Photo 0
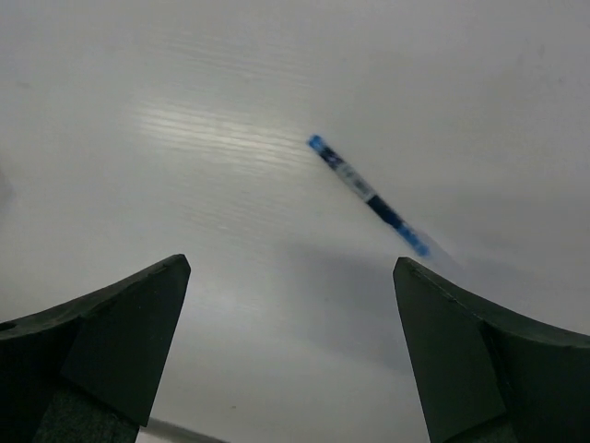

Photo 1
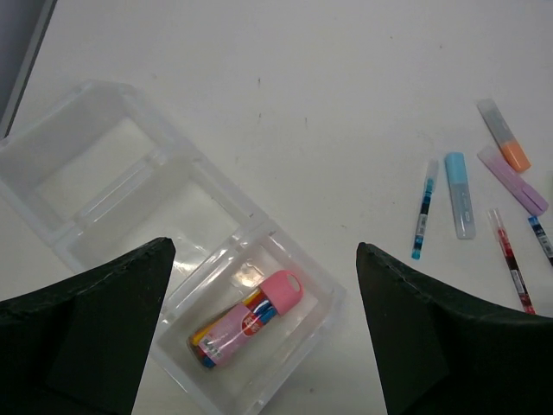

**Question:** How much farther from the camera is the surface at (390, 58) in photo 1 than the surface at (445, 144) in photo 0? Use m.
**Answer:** 0.268m

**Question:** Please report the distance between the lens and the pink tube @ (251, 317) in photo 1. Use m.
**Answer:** approx. 0.350m

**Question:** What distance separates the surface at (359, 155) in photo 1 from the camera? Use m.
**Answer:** approx. 0.461m

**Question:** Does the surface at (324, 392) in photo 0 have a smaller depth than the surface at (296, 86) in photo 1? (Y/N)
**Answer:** Y

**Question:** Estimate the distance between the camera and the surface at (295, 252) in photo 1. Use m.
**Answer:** approx. 0.379m

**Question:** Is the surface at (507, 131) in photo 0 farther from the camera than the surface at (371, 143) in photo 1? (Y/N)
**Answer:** N

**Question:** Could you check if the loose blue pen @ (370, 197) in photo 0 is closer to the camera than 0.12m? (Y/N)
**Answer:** N

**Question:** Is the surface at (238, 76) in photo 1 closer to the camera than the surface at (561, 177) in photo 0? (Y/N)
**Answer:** N

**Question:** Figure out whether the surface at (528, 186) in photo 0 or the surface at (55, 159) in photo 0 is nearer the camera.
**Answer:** the surface at (528, 186) in photo 0

